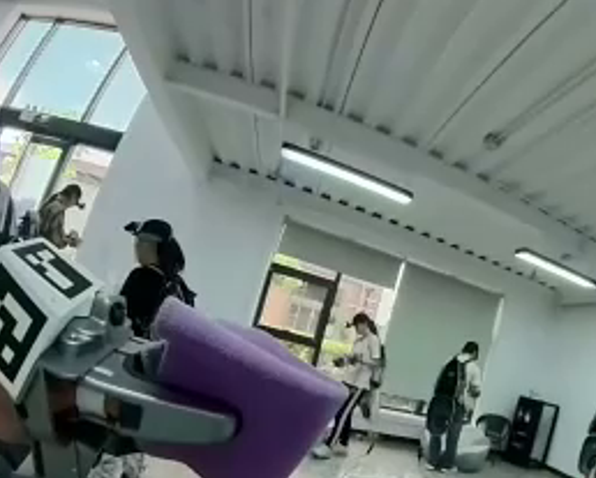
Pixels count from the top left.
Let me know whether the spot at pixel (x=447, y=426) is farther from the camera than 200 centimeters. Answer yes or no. yes
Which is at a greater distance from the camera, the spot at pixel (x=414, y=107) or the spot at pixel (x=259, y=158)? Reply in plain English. Of the spot at pixel (x=414, y=107) and the spot at pixel (x=259, y=158), the one farther from the camera is the spot at pixel (x=259, y=158).
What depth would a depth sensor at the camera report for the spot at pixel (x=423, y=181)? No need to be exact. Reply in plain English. Measured from the camera, the spot at pixel (x=423, y=181) is 306 centimeters away.
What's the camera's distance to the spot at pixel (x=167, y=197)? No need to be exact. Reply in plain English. The spot at pixel (x=167, y=197) sits 453 centimeters from the camera.
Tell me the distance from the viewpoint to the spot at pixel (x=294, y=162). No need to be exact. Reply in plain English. The spot at pixel (x=294, y=162) is at a depth of 410 centimeters.
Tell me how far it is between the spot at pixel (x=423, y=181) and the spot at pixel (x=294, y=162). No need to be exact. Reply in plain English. The spot at pixel (x=294, y=162) lies at a distance from the spot at pixel (x=423, y=181) of about 157 centimeters.
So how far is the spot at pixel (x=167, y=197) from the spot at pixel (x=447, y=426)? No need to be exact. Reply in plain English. The straight-line distance between the spot at pixel (x=167, y=197) and the spot at pixel (x=447, y=426) is 424 centimeters.
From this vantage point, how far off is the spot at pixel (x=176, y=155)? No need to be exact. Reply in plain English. Measured from the camera, the spot at pixel (x=176, y=155) is 460 centimeters away.
